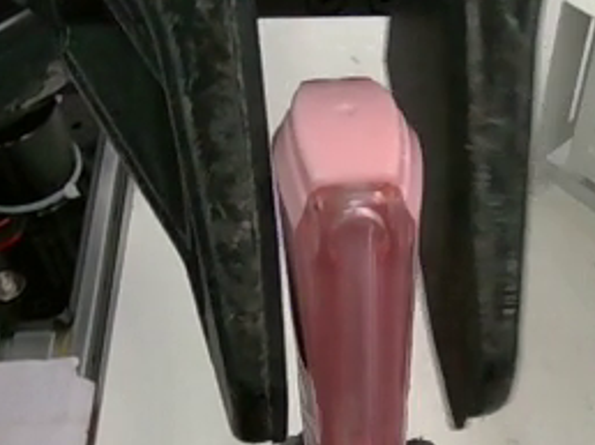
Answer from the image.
Is the separation between pixel column 383, row 268 and the camera under 12 cm?
a) Yes
b) No
a)

Is the separation between pixel column 273, row 365 and the camera under 20 cm?
a) No
b) Yes
b)

Is the separation between pixel column 56, row 114 and the camera under 80 cm?
a) No
b) Yes
b)

Is the separation between pixel column 547, row 148 and the camera under 120 cm?
a) Yes
b) No
a)

Is the separation between pixel column 349, row 93 and the camera under 20 cm?
a) No
b) Yes
b)

